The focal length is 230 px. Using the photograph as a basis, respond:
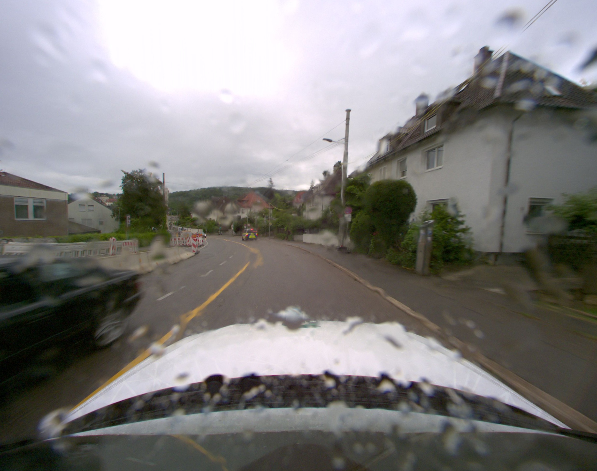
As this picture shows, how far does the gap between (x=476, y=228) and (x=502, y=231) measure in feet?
2.65

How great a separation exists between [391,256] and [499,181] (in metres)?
4.89

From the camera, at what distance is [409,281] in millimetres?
6506

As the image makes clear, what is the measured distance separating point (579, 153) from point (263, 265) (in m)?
13.8

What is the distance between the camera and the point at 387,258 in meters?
10.9

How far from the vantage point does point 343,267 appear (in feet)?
29.6

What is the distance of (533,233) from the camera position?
31.0ft

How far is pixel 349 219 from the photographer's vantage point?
15.0m

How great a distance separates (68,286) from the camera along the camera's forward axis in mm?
2872

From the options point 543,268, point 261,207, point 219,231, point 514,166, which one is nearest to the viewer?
point 543,268

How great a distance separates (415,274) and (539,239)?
6.35 metres

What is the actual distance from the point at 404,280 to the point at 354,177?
36.2 feet

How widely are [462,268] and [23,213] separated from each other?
114 ft

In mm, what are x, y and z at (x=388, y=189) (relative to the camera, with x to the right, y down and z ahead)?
(3853, -1929, 10030)

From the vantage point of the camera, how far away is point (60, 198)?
84.0 ft

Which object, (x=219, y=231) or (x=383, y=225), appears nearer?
(x=383, y=225)

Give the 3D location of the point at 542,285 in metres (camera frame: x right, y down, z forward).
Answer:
(6.16, 1.26, 5.98)

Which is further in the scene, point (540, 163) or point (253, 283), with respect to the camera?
point (540, 163)

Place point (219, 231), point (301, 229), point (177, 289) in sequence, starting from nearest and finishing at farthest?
point (177, 289) → point (301, 229) → point (219, 231)

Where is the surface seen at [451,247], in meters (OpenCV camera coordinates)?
(5.75, 0.43, 8.90)

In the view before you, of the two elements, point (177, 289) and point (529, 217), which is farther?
point (529, 217)

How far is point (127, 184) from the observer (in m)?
47.9

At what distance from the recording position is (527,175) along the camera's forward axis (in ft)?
30.2
